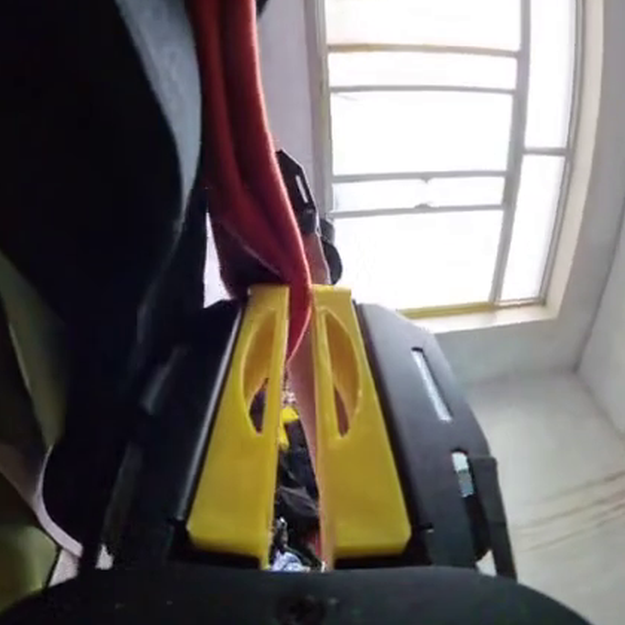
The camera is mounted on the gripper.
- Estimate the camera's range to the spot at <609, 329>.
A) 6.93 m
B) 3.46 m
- B)
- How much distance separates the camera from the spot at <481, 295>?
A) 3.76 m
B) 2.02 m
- A)
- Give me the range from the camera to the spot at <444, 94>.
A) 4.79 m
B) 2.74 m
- B)
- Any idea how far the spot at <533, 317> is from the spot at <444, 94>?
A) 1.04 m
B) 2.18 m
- B)
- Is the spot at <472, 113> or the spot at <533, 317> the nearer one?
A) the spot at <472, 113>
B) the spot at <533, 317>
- A)
